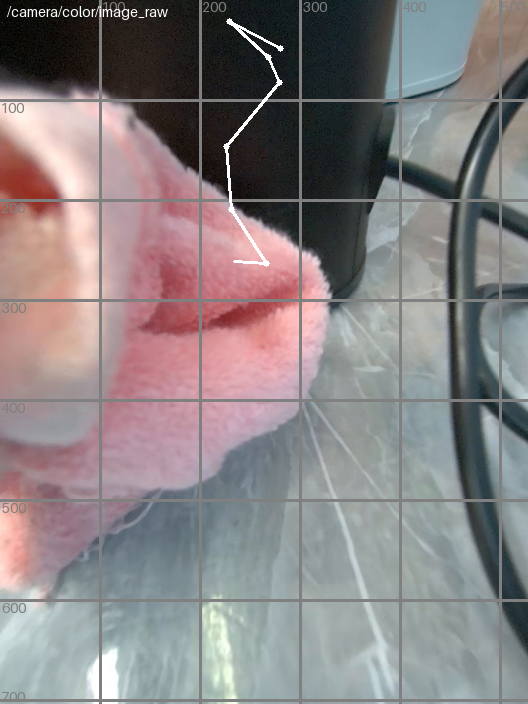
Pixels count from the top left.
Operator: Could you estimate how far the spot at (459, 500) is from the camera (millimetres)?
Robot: 96
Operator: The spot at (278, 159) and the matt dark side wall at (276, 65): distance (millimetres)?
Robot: 19
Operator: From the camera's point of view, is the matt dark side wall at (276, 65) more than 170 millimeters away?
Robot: Nope
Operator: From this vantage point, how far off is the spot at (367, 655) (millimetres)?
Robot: 80
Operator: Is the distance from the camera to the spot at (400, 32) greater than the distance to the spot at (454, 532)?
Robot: Yep
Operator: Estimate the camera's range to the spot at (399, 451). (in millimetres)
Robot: 107
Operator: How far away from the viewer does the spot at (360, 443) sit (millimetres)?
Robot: 110
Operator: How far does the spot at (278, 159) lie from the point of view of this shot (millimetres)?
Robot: 87
